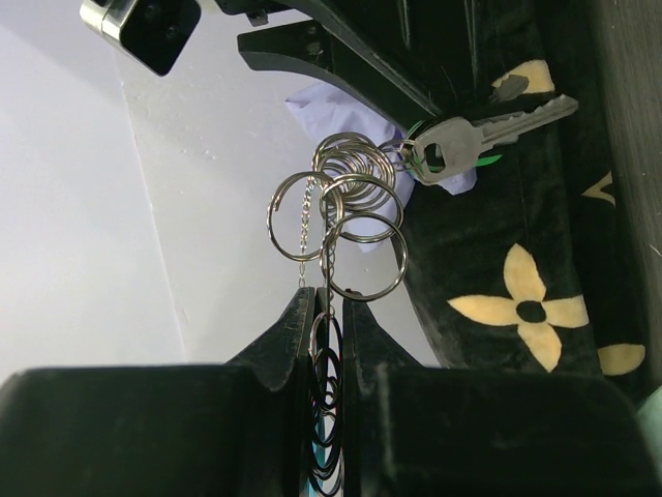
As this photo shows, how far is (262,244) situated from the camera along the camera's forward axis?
2.403 feet

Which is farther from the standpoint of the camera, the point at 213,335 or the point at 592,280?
the point at 213,335

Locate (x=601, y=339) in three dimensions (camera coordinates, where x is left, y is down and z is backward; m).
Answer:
(-0.290, 0.095, -0.431)

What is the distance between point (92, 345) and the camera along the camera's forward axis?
0.708 m

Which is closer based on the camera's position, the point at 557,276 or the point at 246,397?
the point at 246,397

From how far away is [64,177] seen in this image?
0.696 metres

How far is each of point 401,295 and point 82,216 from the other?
58.6cm

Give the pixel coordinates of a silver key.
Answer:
(487,129)

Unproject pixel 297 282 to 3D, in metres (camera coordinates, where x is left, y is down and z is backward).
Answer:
(0.061, 0.058, -0.741)

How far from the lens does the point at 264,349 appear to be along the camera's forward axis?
3.46 inches

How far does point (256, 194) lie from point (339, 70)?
0.557 m

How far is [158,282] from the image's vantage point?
0.718 m

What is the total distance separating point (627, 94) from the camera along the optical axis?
0.410m

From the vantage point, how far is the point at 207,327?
72.8 cm

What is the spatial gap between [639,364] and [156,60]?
542mm

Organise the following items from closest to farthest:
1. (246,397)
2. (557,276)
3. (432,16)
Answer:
1. (246,397)
2. (432,16)
3. (557,276)

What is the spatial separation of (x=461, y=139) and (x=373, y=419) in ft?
0.481

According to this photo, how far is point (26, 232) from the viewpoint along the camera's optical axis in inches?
27.22
